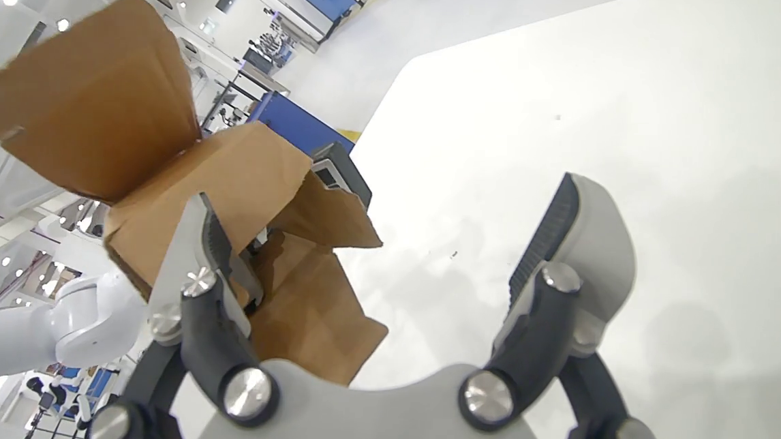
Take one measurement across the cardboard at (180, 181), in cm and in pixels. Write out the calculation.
True size ≈ 18.8 cm
Edge pixels: (34, 47), (369, 356)
Size in pixels = √((369 - 34)² + (356 - 47)²) = 456 px
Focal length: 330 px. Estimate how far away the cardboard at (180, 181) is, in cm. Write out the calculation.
Depth = focal length · true size / size in pixels = 330 · 18.8 / 456 = 13.6 cm
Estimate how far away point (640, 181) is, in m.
0.28
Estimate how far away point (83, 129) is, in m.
0.13
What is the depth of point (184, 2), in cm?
550.7
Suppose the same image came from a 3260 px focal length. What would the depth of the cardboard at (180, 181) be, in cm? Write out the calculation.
Depth = focal length · true size / size in pixels = 3260 · 18.8 / 456 = 134.4 cm
